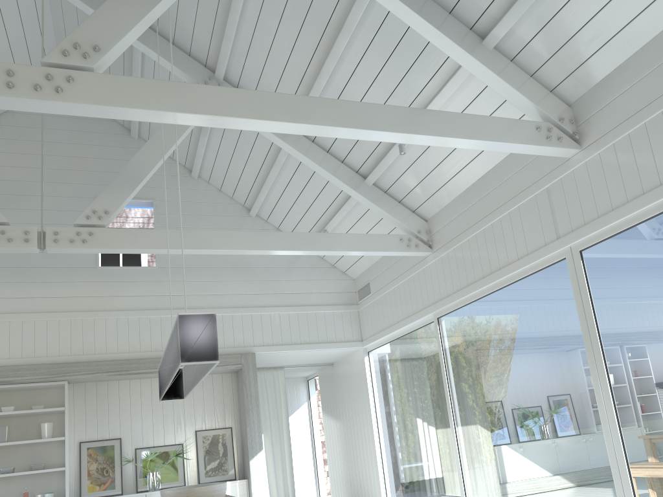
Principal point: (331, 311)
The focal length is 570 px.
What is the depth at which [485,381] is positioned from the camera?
5.70 meters

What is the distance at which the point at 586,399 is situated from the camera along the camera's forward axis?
14.7 feet

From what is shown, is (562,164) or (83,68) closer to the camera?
(83,68)

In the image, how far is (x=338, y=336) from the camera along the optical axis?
329 inches

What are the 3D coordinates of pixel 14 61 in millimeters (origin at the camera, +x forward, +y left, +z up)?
(6908, 3836, 3027)

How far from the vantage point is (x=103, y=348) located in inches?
285

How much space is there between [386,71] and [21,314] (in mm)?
5185

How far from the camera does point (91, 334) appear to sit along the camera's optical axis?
7.24 metres

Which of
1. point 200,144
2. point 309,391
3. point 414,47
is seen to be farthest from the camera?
point 309,391

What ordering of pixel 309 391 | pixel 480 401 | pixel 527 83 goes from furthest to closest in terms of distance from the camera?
pixel 309 391, pixel 480 401, pixel 527 83

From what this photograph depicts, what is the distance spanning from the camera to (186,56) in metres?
6.08

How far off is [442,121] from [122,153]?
5.48 m

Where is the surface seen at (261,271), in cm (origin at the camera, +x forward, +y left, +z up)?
(822, 101, 57)

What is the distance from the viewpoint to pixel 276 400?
915cm

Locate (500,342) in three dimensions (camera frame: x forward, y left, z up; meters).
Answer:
(5.46, -1.61, -0.30)

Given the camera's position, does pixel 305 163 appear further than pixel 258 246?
Yes

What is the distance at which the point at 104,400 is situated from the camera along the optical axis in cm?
741

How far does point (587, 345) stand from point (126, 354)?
5436 mm

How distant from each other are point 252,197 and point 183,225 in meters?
1.05

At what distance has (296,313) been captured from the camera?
8.23 metres

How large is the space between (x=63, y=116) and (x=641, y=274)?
24.2 feet

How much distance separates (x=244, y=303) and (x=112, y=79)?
4.90 m

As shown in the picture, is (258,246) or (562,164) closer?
(562,164)
